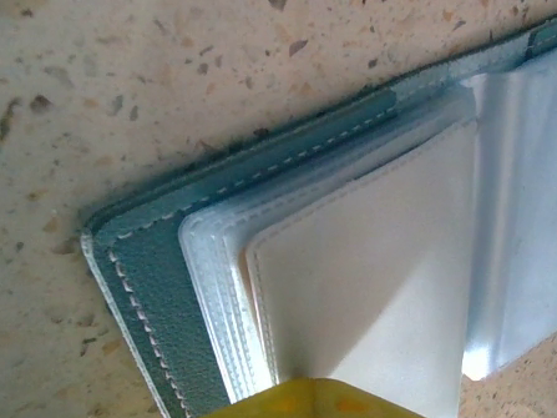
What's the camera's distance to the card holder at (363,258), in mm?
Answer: 88
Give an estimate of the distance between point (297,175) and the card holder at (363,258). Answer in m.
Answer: 0.021
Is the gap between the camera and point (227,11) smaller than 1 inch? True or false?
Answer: false
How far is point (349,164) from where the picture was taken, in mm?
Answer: 81
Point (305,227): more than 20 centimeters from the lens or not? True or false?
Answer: false
